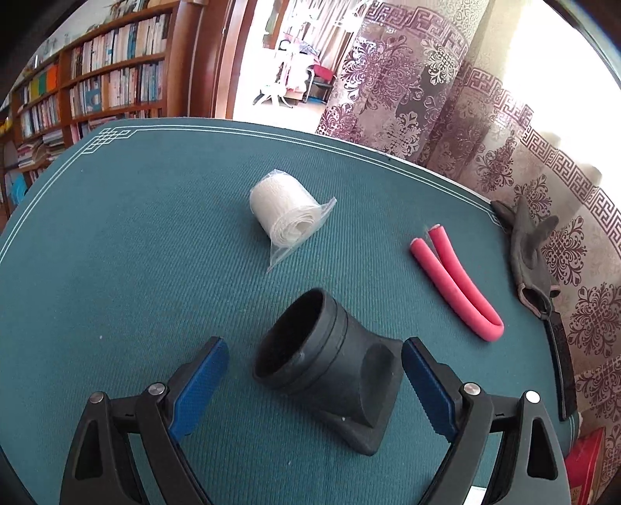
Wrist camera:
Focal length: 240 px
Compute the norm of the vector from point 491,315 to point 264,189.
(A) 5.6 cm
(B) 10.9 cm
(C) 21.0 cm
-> (C) 21.0 cm
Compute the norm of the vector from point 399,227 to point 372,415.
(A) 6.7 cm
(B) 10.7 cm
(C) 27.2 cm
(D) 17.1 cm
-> (D) 17.1 cm
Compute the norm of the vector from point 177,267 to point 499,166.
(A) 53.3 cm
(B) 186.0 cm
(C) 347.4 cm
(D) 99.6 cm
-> (A) 53.3 cm
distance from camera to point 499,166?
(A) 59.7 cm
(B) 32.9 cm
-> (B) 32.9 cm
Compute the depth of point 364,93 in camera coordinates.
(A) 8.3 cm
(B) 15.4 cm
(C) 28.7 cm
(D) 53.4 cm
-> (C) 28.7 cm
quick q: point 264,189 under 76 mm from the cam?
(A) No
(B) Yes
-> (A) No
